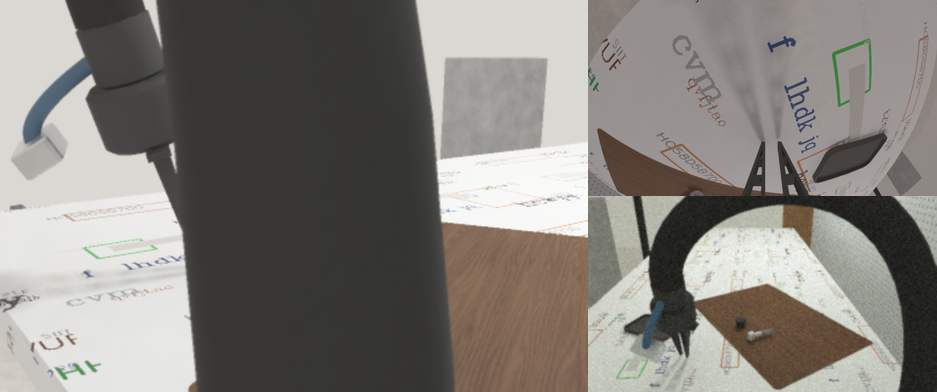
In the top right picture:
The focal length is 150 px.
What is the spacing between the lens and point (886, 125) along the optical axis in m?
0.191

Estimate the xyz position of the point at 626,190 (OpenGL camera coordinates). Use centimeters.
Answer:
(-33.6, -22.9, -20.6)

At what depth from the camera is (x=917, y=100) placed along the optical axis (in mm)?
183

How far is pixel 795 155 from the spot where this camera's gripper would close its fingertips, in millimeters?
49

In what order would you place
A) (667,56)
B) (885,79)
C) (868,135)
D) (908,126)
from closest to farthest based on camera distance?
(667,56) → (885,79) → (868,135) → (908,126)

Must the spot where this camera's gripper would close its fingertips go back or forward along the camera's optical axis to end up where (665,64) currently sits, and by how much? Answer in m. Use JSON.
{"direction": "back", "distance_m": 0.056}

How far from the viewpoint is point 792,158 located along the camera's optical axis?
0.181 meters

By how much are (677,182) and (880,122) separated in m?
0.334

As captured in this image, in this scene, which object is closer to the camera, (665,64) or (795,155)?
(665,64)

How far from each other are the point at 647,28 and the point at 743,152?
0.151 m

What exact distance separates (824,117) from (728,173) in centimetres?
14.1

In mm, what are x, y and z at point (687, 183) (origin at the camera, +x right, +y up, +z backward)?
(-116, -133, -186)

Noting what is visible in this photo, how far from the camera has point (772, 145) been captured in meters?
0.159

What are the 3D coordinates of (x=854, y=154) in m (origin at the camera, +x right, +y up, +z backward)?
(0.156, -0.095, -0.207)

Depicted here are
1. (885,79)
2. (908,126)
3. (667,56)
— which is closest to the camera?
(667,56)

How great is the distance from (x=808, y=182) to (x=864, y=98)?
0.183 m

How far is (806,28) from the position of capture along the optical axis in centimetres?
9.8

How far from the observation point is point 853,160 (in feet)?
0.731

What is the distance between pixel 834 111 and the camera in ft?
0.481

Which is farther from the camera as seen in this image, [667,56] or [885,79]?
[885,79]

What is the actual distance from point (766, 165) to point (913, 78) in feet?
0.859

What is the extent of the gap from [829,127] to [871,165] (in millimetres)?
272

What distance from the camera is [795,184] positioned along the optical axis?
0.315 feet

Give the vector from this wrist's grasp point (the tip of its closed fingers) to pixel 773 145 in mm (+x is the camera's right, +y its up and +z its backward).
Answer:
(3, -4, -8)

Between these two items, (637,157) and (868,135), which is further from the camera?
(868,135)

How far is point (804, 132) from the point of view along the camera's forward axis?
0.156m

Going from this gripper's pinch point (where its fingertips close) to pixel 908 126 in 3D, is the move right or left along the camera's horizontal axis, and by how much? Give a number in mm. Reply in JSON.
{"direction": "right", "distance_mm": 330}
